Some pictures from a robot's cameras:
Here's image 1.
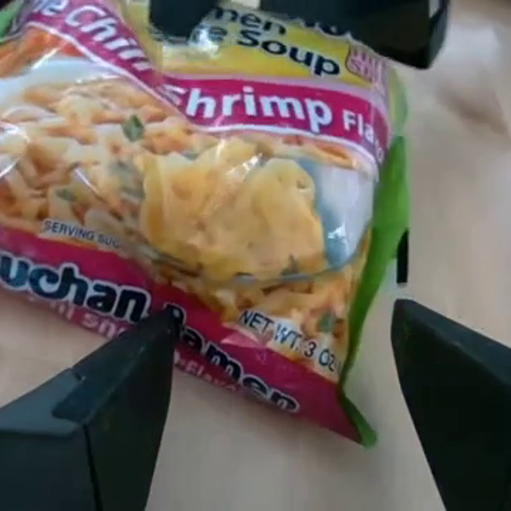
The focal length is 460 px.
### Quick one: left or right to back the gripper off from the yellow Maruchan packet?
Right

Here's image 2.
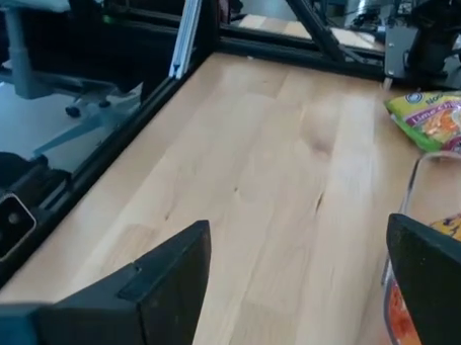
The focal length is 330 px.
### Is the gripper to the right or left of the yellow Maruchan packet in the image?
Left

